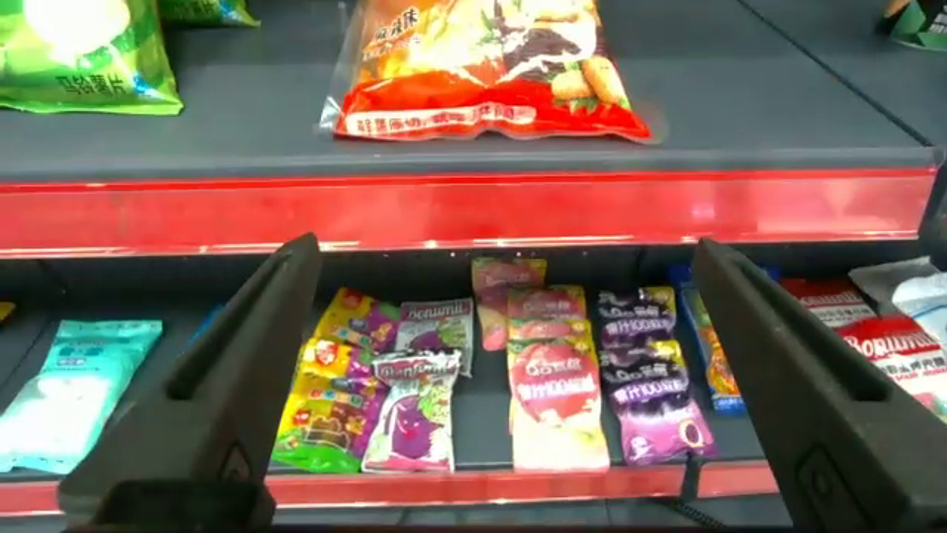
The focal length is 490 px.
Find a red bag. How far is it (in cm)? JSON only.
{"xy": [489, 67], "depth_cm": 25.8}
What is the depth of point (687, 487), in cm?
57.7
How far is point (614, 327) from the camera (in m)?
0.677
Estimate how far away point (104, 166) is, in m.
0.257
